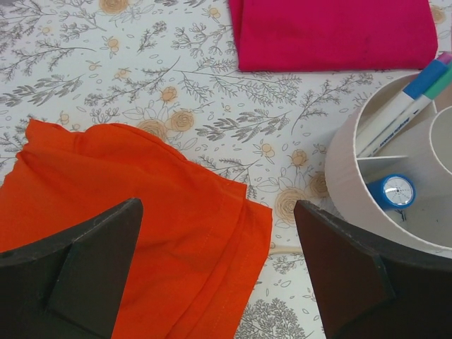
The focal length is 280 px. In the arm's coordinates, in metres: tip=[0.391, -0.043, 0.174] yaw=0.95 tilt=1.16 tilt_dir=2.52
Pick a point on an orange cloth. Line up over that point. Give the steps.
Orange cloth: at (201, 252)
Where the gripper would land: (218, 225)
Offset right in the picture ~ -0.016 m
Offset up in the picture ~ -0.025 m
Picture right, in the arm's axes = (cos(yaw), sin(yaw)) = (cos(0.95), sin(0.95)) = (0.582, 0.813)
Picture up, in the arm's axes = (-sin(yaw), cos(yaw)) = (-0.813, 0.582)
Move = offset right * picture right + offset up * picture up = -0.016 * (0.582, 0.813) + (-0.025) * (-0.813, 0.582) = (0.011, -0.028) m
New position = tip + move = (0.391, -0.043) + (0.011, -0.028) = (0.402, -0.071) m
Length of the move = sqrt(0.011**2 + (-0.028)**2) = 0.030 m
Lined up before the move (within 0.02 m)? 0.030 >= 0.02, so no
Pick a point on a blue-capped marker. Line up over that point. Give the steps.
Blue-capped marker: at (369, 130)
Where the gripper would land: (218, 225)
Offset right in the picture ~ 0.133 m
Offset up in the picture ~ 0.080 m
Picture right, in the arm's axes = (cos(yaw), sin(yaw)) = (cos(0.95), sin(0.95)) = (0.582, 0.813)
Picture up, in the arm's axes = (-sin(yaw), cos(yaw)) = (-0.813, 0.582)
Move = offset right * picture right + offset up * picture up = 0.133 * (0.582, 0.813) + 0.080 * (-0.813, 0.582) = (0.012, 0.155) m
New position = tip + move = (0.391, -0.043) + (0.012, 0.155) = (0.403, 0.112) m
Length of the move = sqrt(0.012**2 + 0.155**2) = 0.155 m
Lined up before the move (within 0.02 m)? 0.155 >= 0.02, so no
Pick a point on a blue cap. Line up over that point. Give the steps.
Blue cap: at (435, 68)
Where the gripper would land: (218, 225)
Offset right in the picture ~ 0.165 m
Offset up in the picture ~ 0.111 m
Picture right, in the arm's axes = (cos(yaw), sin(yaw)) = (cos(0.95), sin(0.95)) = (0.582, 0.813)
Picture up, in the arm's axes = (-sin(yaw), cos(yaw)) = (-0.813, 0.582)
Move = offset right * picture right + offset up * picture up = 0.165 * (0.582, 0.813) + 0.111 * (-0.813, 0.582) = (0.006, 0.199) m
New position = tip + move = (0.391, -0.043) + (0.006, 0.199) = (0.397, 0.156) m
Length of the move = sqrt(0.006**2 + 0.199**2) = 0.199 m
Lined up before the move (within 0.02 m)? 0.199 >= 0.02, so no
